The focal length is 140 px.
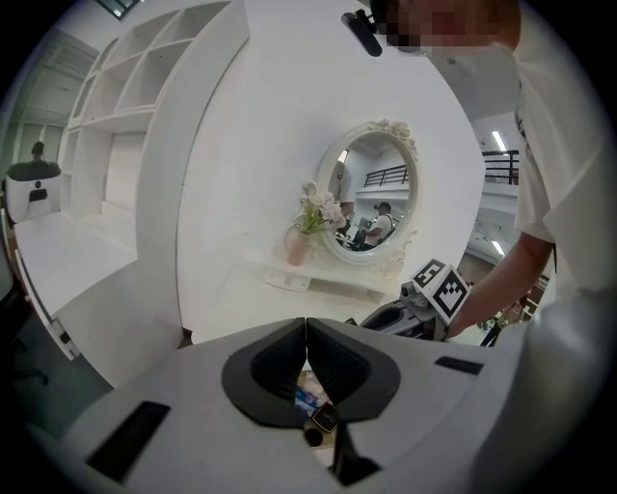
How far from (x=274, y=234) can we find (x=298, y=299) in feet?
0.96

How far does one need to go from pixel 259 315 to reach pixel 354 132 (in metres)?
0.75

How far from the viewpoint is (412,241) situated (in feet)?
2.26

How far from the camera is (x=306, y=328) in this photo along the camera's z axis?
0.325ft

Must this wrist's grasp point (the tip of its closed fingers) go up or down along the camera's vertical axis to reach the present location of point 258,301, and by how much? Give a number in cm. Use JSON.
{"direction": "down", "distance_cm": 12.0}

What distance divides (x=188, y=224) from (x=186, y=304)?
483 mm

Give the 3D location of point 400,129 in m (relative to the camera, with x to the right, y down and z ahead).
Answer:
(0.419, -0.527, 0.482)

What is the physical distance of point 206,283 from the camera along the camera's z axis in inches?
25.83

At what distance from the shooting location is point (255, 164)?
0.53m

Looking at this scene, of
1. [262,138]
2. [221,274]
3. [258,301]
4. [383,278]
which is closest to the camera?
[258,301]

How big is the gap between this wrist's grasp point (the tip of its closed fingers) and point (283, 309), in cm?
37.2

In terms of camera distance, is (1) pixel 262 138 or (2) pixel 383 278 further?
(2) pixel 383 278

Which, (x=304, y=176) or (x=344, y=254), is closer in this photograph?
(x=304, y=176)

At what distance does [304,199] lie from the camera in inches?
22.73

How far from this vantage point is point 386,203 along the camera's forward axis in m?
0.66

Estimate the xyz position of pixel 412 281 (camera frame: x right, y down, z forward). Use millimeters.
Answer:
(186, 60, 222)

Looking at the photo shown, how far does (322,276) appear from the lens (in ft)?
1.80

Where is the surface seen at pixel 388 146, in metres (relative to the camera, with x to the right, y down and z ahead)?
(0.388, -0.480, 0.557)

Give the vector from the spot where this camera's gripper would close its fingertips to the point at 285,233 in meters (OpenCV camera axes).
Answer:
(-0.097, -0.108, 0.489)

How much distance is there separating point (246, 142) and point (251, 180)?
167 mm

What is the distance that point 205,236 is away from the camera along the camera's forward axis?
59.2cm

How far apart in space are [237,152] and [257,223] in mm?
311

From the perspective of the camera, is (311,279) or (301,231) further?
(311,279)

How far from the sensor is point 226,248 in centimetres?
61.8

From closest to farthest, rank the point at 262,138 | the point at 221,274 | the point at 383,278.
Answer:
1. the point at 262,138
2. the point at 221,274
3. the point at 383,278

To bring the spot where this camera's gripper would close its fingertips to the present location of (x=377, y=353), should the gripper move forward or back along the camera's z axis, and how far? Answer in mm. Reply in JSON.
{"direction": "back", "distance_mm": 53}

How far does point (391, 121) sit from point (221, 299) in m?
0.96
